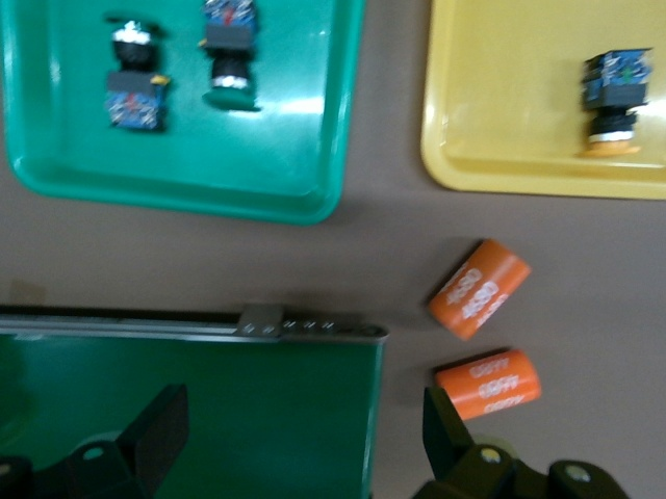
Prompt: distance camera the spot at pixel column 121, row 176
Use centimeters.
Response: 32.7 cm.

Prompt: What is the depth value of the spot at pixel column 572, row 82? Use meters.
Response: 0.330 m.

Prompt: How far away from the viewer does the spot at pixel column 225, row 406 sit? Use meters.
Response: 0.306 m.

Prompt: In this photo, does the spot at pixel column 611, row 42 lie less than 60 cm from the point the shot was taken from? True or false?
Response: True.

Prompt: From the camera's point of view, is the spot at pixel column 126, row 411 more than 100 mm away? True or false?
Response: True.

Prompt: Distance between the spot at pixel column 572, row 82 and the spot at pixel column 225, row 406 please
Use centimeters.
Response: 38.3 cm.

